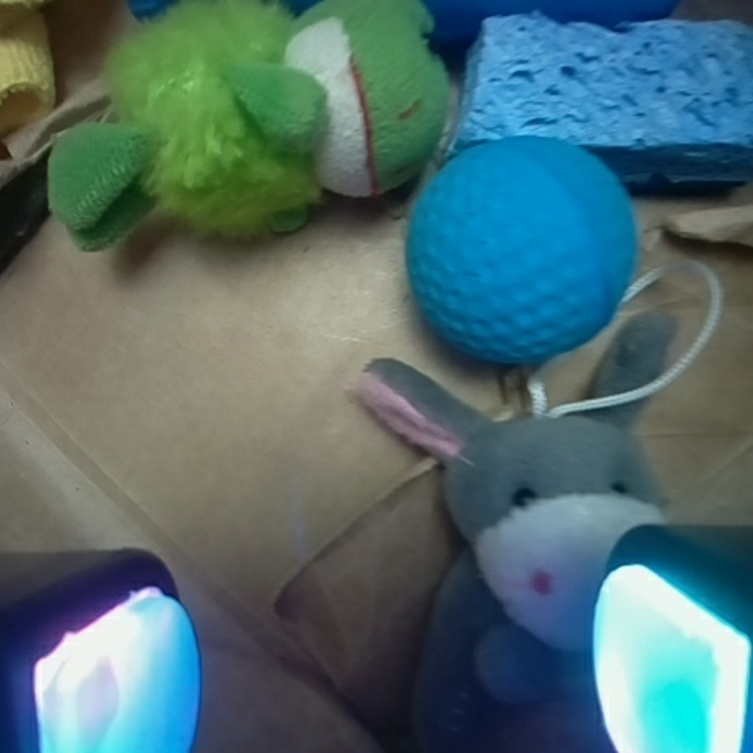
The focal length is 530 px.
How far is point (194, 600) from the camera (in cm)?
12.6
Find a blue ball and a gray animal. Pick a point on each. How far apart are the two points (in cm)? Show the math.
Blue ball: pixel (524, 229), depth ≈ 7.8 cm
Gray animal: pixel (545, 492), depth ≈ 8.8 cm
Offset across the image ≈ 4.1 cm
Depth offset = 8.8 - 7.8 = 1.0 cm
Distance = √(offset across the image² + depth offset²) = √(4.1² + 1.0²) = 4.2 cm
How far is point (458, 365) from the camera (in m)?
0.119
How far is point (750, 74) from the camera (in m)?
0.092
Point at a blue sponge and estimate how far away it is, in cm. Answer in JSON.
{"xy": [678, 104], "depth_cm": 9.4}
